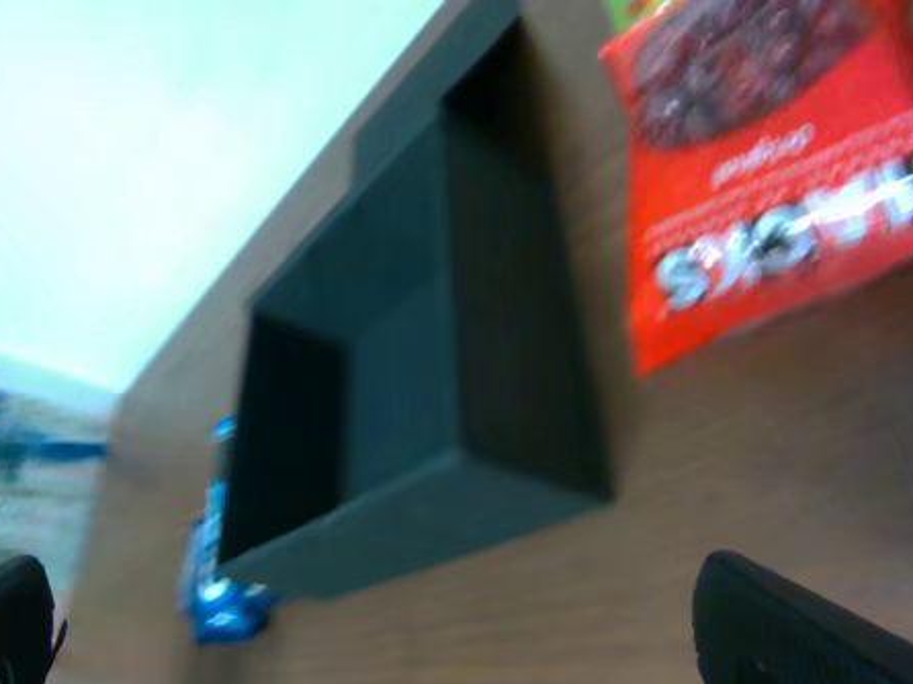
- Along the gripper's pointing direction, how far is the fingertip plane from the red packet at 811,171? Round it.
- 6 inches
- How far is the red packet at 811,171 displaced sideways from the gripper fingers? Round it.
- 6 inches to the right
